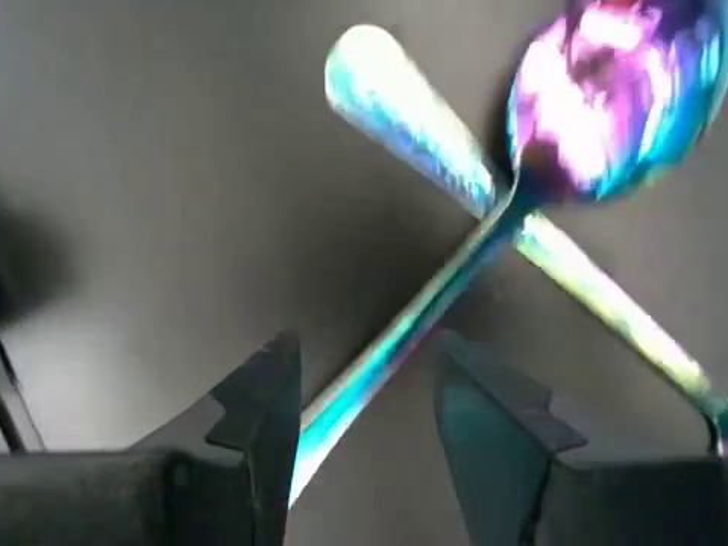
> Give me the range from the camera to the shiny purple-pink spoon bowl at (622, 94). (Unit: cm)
I'd say 11.3 cm.
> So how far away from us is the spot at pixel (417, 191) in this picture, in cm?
It's 13.8 cm away.
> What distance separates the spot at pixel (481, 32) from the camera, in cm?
About 13.1 cm.
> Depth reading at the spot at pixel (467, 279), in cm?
Looks like 13.9 cm.
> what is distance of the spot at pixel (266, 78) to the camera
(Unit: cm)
13.7 cm.
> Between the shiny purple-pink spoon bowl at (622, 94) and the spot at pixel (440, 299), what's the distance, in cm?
Straight line: 6.4 cm.
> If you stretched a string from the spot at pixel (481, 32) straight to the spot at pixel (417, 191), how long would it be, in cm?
About 4.4 cm, straight-line.
